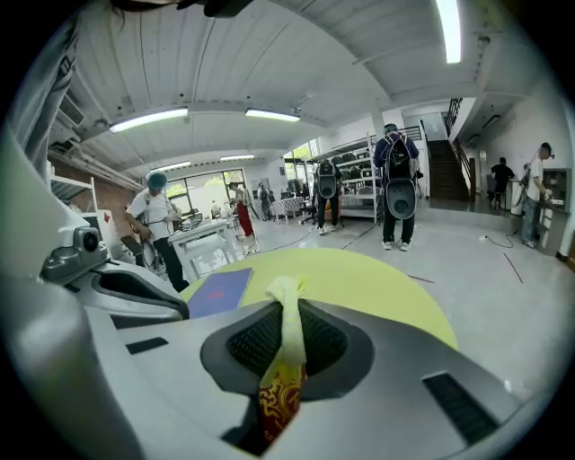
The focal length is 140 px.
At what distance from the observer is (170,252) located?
118.8cm

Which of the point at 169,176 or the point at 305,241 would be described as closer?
the point at 305,241

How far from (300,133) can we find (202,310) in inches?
196.04

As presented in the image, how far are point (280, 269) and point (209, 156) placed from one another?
18.207 feet

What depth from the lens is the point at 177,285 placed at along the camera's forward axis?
4.253ft

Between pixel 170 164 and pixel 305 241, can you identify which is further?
pixel 170 164

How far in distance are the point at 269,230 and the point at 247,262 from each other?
11.774ft

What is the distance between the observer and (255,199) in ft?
19.03

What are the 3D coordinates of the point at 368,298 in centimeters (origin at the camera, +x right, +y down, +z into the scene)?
(15.2, 12.7, 22.4)

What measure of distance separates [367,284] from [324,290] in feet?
0.31

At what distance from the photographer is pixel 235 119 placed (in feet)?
8.19

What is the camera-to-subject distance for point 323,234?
2828 mm

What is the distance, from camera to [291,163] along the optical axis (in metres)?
6.02

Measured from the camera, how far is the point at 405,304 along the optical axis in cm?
18.3

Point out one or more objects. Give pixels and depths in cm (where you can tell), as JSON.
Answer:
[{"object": "blue book", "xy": [218, 289], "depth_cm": 32.2}, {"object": "yellow cloth", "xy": [291, 338]}, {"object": "red book", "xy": [277, 404]}]

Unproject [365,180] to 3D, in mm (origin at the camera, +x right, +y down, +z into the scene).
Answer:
(1740, -1216, 2767)

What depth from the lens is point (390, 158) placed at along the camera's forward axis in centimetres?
122.8

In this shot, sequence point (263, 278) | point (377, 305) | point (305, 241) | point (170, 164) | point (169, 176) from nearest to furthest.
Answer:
point (377, 305), point (263, 278), point (305, 241), point (170, 164), point (169, 176)
